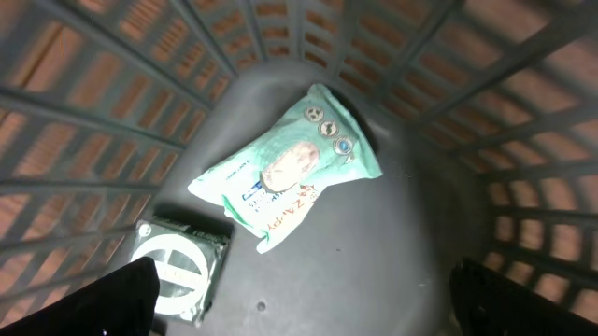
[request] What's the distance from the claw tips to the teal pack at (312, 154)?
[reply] Roughly 0.122 meters
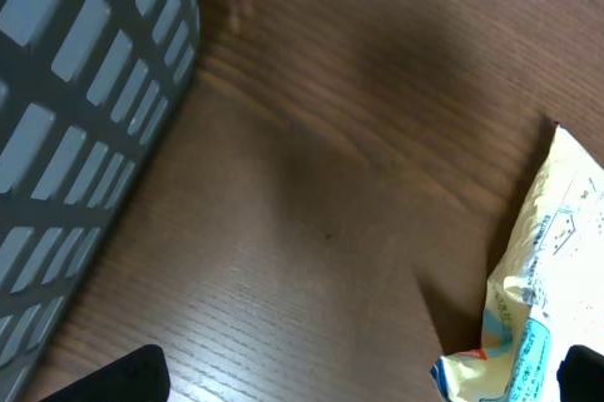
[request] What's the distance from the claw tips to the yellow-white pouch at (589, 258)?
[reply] Roughly 0.210 meters
